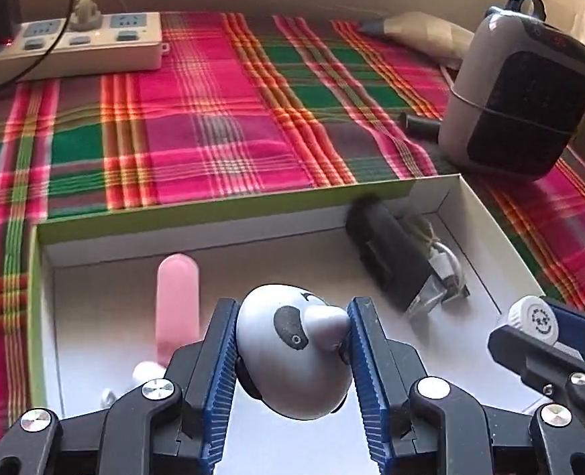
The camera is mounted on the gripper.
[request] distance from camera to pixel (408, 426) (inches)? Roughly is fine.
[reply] 3 inches.
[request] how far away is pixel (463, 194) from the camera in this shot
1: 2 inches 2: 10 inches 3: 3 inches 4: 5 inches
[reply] 2
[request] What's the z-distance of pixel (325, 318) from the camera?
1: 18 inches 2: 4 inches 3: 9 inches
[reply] 2
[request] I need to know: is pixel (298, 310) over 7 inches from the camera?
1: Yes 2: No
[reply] 2
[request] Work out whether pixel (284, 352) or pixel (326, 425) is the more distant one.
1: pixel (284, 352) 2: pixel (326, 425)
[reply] 2
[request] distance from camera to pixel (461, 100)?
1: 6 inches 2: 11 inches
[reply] 2
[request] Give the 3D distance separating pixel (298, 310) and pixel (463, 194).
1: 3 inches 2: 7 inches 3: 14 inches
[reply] 2
